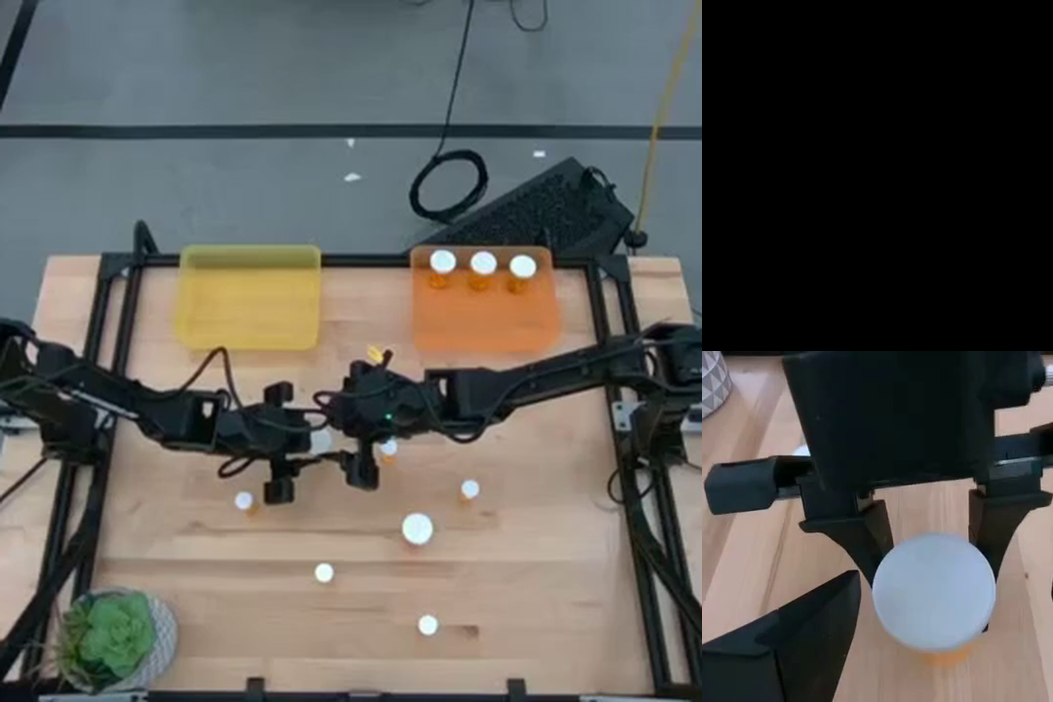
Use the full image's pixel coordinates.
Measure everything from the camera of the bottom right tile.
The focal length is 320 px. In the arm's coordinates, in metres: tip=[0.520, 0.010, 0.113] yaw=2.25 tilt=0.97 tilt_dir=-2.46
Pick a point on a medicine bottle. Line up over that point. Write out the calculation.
Medicine bottle: pixel (934, 593)
Where the gripper would land: (955, 587)
Gap right in the picture ≈ -0.008 m
Gap up in the picture ≈ -0.002 m
Picture right, in the arm's axes = (cos(yaw), sin(yaw)) = (cos(2.25), sin(2.25)) = (-0.628, 0.778)
Picture up, in the arm's axes = (-sin(yaw), cos(yaw)) = (-0.778, -0.628)
Move = gap right · picture right + gap up · picture up = -0.008 · (-0.628, 0.778) + (-0.002) · (-0.778, -0.628) = (0.007, -0.005) m
Goal = tip + move = (0.520, 0.010) + (0.007, -0.005) = (0.527, 0.005) m
Length of the move = √(0.007² + (-0.005)²) = 0.009 m
Lined up before moving (within 0.02 m)? 0.009 < 0.02, so yes
